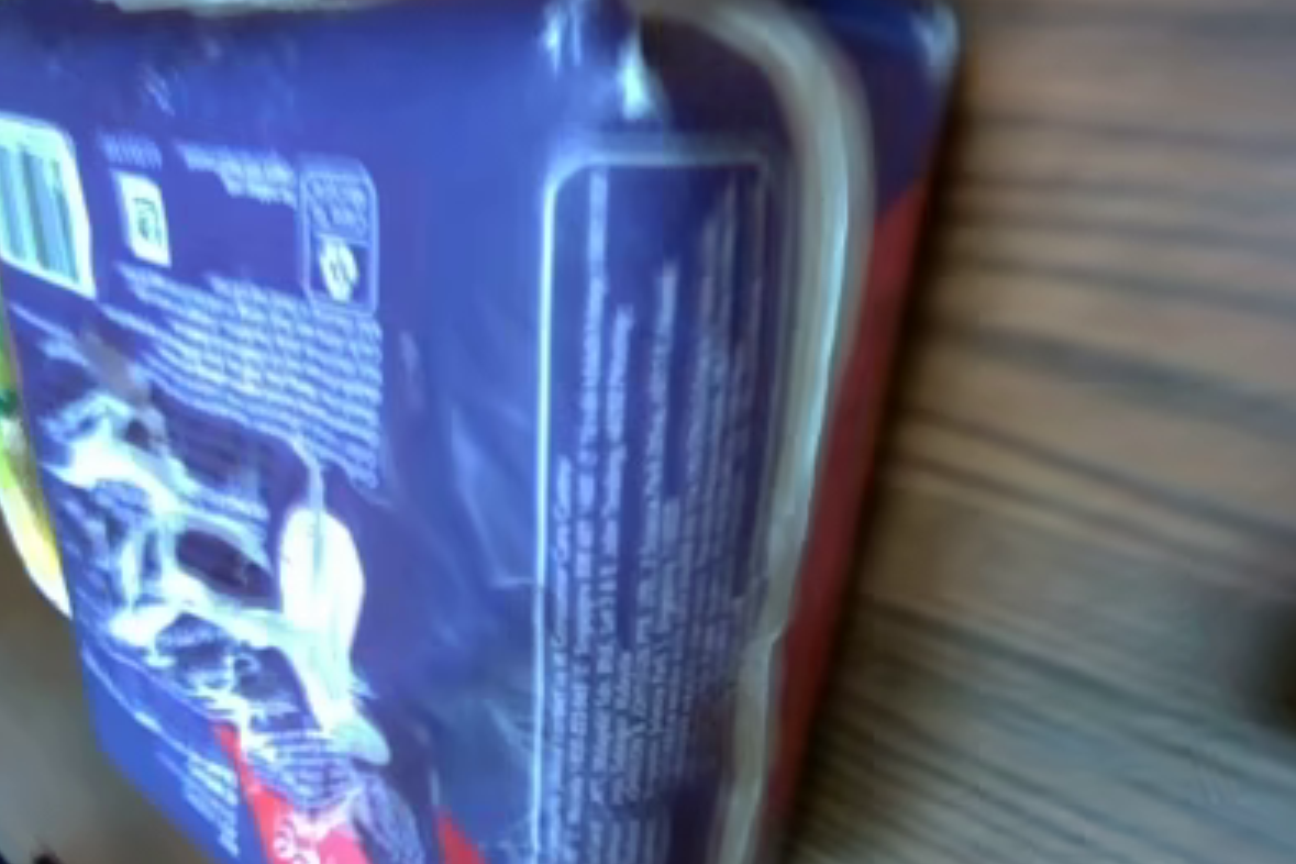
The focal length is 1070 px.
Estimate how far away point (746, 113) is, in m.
0.08
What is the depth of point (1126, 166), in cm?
9.7
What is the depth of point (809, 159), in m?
0.08
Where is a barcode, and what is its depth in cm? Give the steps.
Location: (34, 176)
Opposite edges: (22, 120), (48, 279)
Size in pixels = sqrt((48 - 22)^2 + (279 - 120)^2) = 161 px
Real size: about 1.9 cm
Distance = focal length * real size / size in pixels = 1070 * 1.9 / 161 = 12.6 cm
